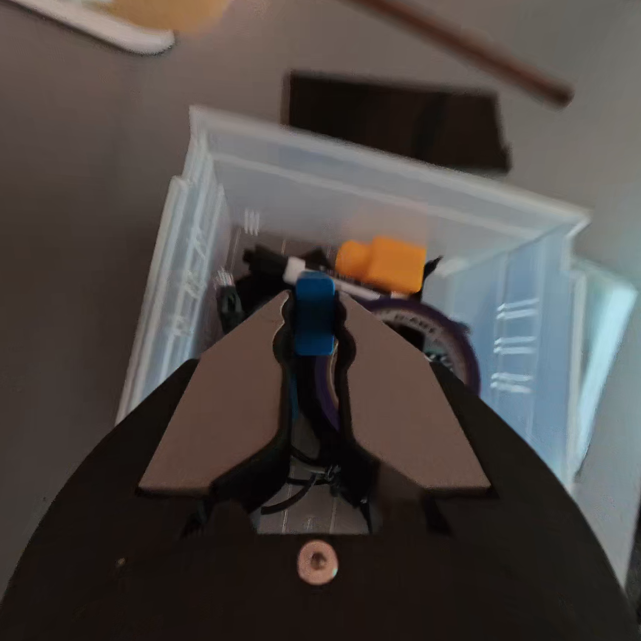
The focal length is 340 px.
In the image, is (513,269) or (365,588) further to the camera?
(513,269)

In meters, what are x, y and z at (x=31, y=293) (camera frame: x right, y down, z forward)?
(-0.192, -0.017, 0.224)

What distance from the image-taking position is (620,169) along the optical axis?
333 mm

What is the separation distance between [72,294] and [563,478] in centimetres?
31.2

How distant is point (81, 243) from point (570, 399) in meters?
0.312

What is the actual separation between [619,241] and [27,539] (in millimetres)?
520

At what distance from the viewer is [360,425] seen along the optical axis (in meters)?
0.076

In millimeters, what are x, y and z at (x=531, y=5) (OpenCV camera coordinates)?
(198, -297, 333)

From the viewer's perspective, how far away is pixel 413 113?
0.294 m

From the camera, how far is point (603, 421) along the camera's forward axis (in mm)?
297

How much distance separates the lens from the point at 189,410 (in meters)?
0.078

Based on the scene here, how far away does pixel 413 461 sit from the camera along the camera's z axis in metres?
0.068

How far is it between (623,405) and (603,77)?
31.2cm

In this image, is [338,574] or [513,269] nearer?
[338,574]

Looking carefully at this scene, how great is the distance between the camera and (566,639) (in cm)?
4.2

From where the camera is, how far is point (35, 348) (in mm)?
221

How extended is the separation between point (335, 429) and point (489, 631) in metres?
0.166

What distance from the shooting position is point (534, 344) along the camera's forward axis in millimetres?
203

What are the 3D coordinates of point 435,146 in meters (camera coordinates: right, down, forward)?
(0.097, -0.147, 0.295)

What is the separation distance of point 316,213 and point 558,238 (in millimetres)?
142
